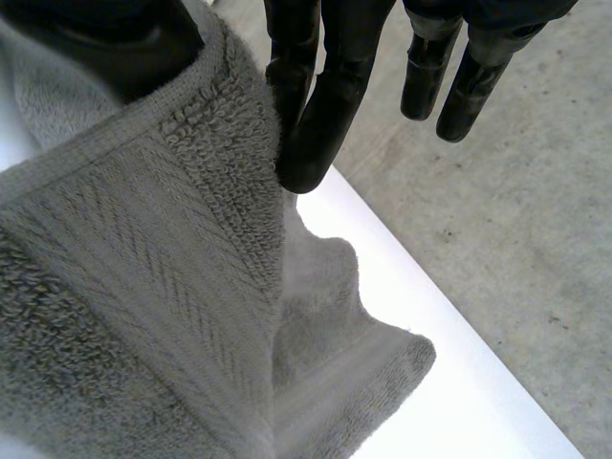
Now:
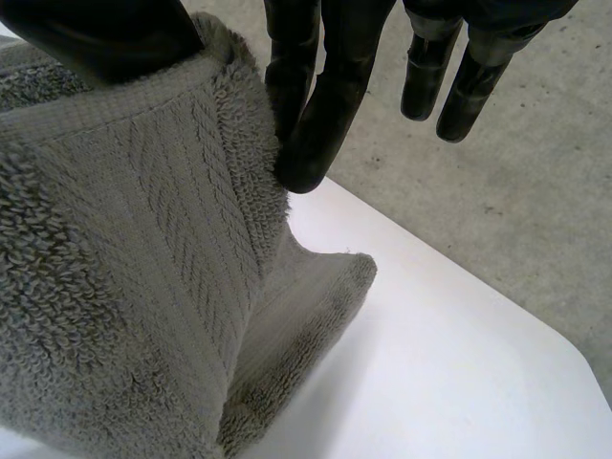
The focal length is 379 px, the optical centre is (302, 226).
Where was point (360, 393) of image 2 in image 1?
out of view
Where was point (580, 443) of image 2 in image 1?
out of view
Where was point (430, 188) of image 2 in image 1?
[496, 279]
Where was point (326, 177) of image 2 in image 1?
[392, 235]
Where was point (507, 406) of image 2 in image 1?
out of view
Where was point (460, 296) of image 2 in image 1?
[502, 403]
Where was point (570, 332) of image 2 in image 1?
out of view
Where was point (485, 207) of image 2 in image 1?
[550, 315]
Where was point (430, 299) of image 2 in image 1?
[473, 399]
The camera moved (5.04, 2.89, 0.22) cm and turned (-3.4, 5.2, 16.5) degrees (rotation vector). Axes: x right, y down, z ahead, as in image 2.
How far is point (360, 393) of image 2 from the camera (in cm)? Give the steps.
Match in image 1: out of view, so can't triangulate
Estimated depth ≈ 30.7 cm
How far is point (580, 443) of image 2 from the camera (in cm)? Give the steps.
Match in image 1: out of view, so can't triangulate
Estimated depth ≈ 36.6 cm
